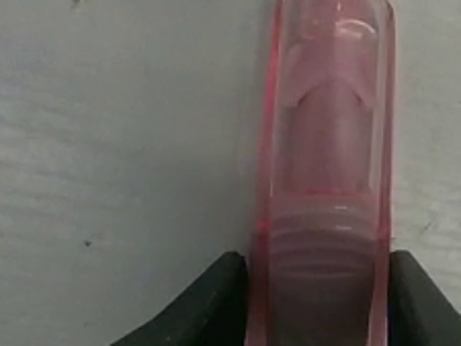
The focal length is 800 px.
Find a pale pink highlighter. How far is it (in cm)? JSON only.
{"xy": [330, 191], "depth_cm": 14.2}
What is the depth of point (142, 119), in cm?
14.1
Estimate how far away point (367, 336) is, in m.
0.146
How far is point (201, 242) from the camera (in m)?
0.149
